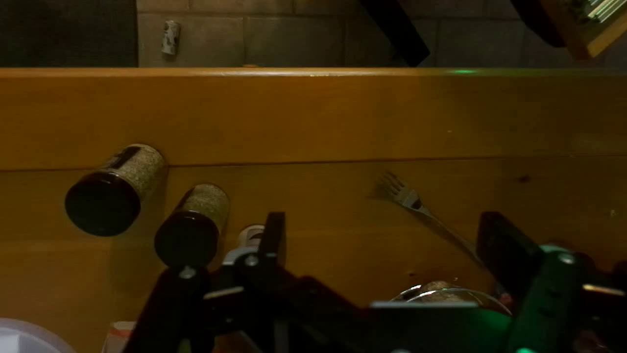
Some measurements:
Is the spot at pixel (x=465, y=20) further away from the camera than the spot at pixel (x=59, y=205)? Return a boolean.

true

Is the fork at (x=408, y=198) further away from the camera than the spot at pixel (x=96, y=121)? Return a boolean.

true

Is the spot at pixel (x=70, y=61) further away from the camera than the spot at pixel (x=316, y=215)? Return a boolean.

true

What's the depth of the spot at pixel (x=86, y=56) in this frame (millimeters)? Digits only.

1078

